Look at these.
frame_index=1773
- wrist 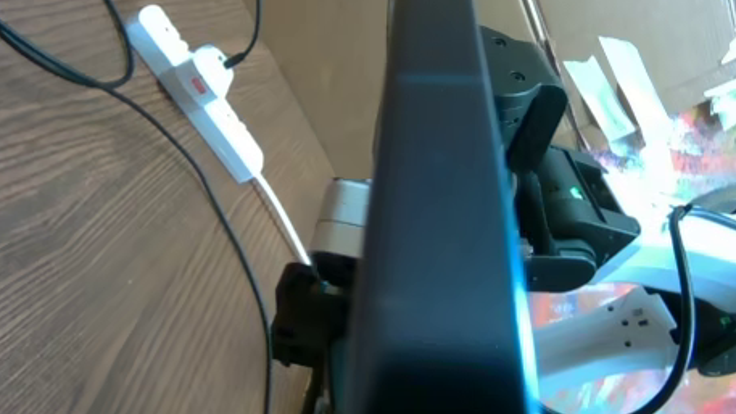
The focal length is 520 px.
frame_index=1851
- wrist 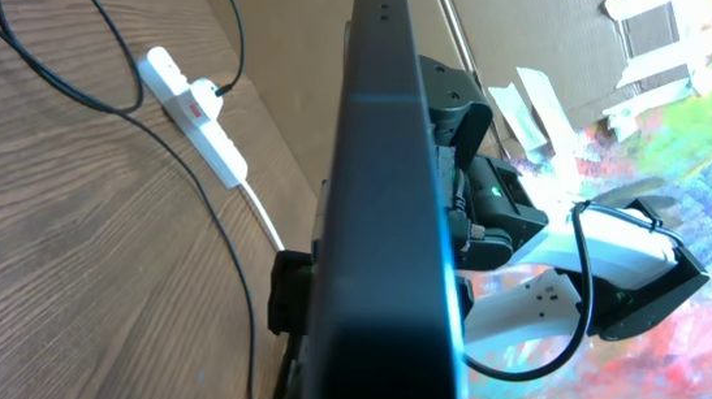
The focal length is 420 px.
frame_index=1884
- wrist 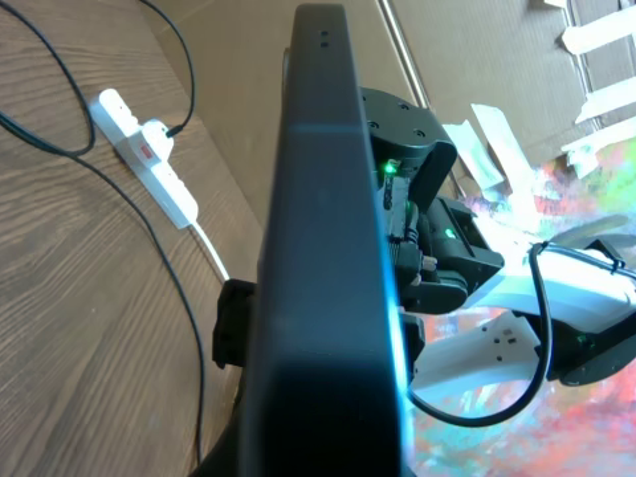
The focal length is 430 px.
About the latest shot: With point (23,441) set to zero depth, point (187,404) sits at 191mm.
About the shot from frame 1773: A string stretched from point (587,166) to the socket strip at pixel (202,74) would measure 389mm.
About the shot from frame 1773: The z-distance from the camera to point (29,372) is 299mm.
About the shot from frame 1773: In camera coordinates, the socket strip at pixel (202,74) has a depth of 534mm.
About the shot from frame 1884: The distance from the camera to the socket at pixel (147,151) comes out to 530mm.
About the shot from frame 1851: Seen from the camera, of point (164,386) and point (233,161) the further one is point (233,161).
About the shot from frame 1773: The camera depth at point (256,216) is 625mm.
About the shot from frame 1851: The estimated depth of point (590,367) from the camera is 1199mm.
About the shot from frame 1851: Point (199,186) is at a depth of 539mm.
